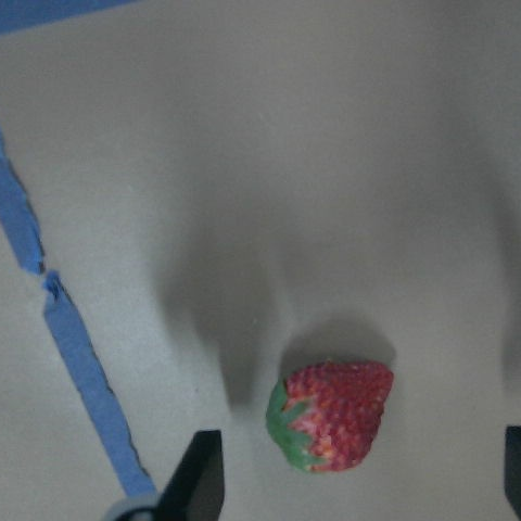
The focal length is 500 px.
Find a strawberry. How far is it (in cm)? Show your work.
Pixel: (325, 411)
Endpoints: (266, 416), (380, 416)
Size in pixels = 380 - 266 = 114 px
Real size: about 3.2 cm
Depth = focal length * real size / size in pixels = 500 * 3.2 / 114 = 14.0 cm
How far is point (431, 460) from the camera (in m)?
0.177
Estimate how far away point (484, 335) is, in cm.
16.2
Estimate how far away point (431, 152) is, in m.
0.140
